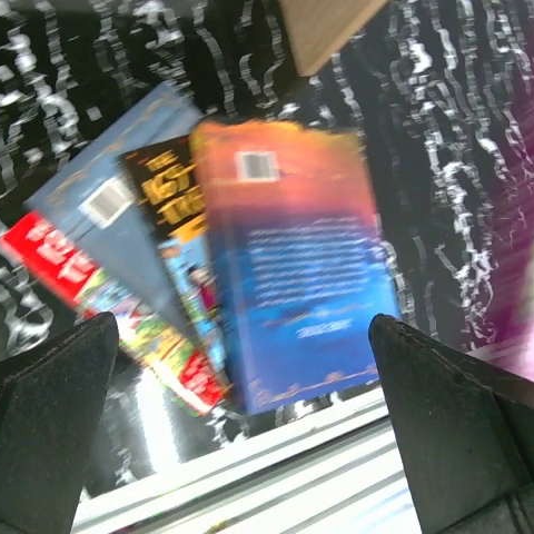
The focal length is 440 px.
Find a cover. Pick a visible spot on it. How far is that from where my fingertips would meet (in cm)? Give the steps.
Where the fingertips would meet: pixel (247, 327), depth ≈ 14.9 cm
Cover: pixel (304, 283), depth ≈ 32.0 cm
Ahead = object depth − fingertip depth = 32.0 − 14.9 = 17.1 cm
Right of the fingertips ≈ 4.0 cm
Down from the fingertips ≈ -1.0 cm
Straight-line distance = √(ahead² + right² + down²) = √(17.1² + 4.0² + (-1.0)²) = 17.6 cm
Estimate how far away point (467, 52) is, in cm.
55.0
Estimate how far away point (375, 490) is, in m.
0.409
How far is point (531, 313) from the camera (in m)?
0.534
